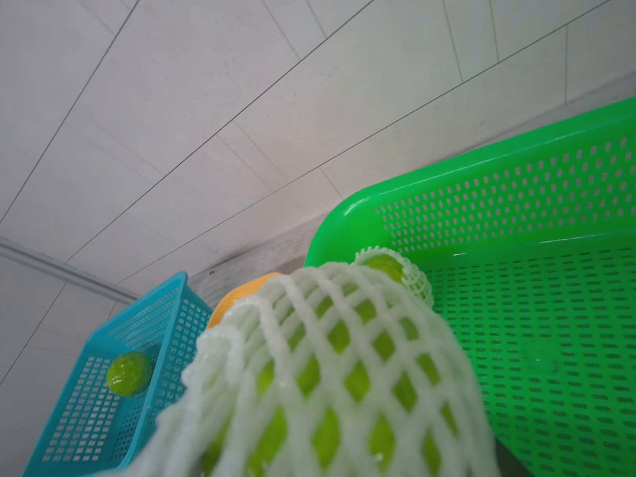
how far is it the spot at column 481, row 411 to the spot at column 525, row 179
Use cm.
~20.2cm.
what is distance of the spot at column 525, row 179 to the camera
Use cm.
~21.0cm.
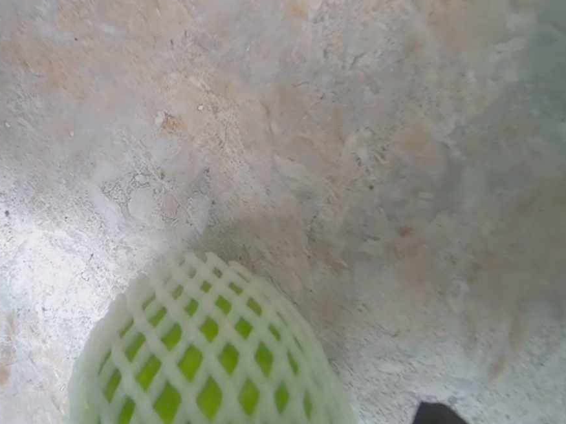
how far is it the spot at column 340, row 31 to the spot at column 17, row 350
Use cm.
~17.8cm.
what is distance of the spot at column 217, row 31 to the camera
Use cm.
~15.9cm.
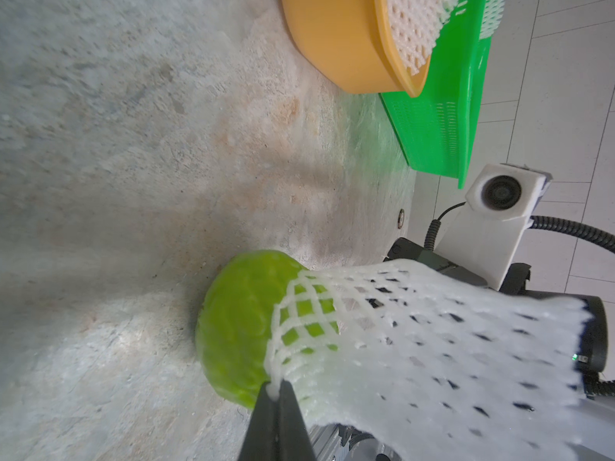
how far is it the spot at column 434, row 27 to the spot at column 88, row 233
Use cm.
~27.9cm.
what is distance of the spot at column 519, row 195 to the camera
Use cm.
~21.2cm.
